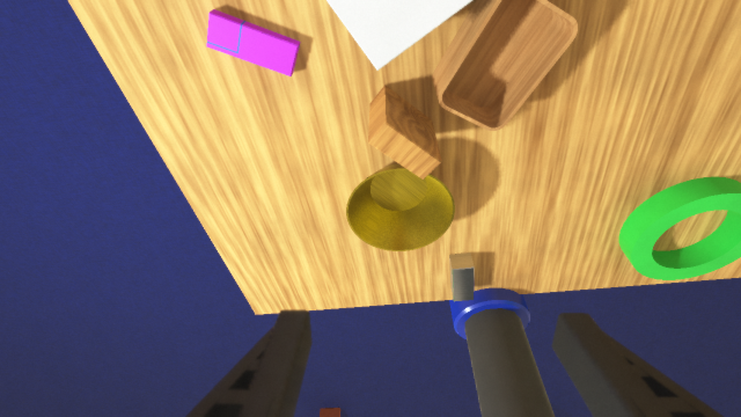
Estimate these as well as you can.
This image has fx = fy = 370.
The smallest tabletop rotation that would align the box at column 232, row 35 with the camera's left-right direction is 20°.
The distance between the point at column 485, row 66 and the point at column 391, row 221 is 0.155 metres.
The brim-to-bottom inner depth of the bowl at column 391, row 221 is 0.034 metres.
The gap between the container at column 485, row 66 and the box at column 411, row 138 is 0.022 metres.
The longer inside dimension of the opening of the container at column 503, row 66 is 0.076 metres.
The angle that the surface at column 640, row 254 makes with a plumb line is 90°.
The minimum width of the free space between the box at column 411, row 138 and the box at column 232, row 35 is 0.061 metres.
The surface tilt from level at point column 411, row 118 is 90°.
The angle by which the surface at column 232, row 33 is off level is 0°.
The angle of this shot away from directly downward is 40°.
